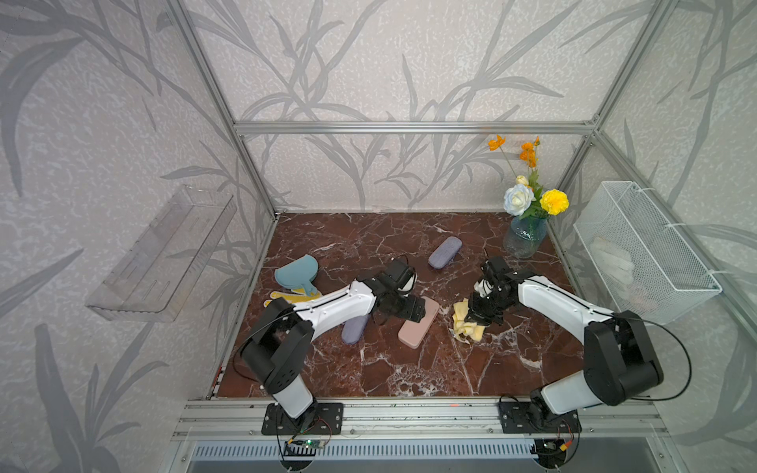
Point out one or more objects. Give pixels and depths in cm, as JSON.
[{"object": "yellow microfiber cloth", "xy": [462, 328], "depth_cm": 81.6}, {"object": "pink eyeglass case", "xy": [412, 333], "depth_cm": 87.8}, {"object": "blue-grey fabric eyeglass case", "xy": [353, 328], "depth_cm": 87.7}, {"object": "glass flower vase", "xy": [524, 235], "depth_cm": 100.8}, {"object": "yellow white work glove", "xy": [297, 295], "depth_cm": 97.9}, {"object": "artificial flower bouquet", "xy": [539, 205], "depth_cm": 86.1}]
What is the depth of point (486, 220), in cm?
121.3
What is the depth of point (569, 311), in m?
0.519
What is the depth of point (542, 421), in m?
0.668
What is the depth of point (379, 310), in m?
0.644
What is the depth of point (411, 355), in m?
0.863
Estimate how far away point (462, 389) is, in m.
0.800
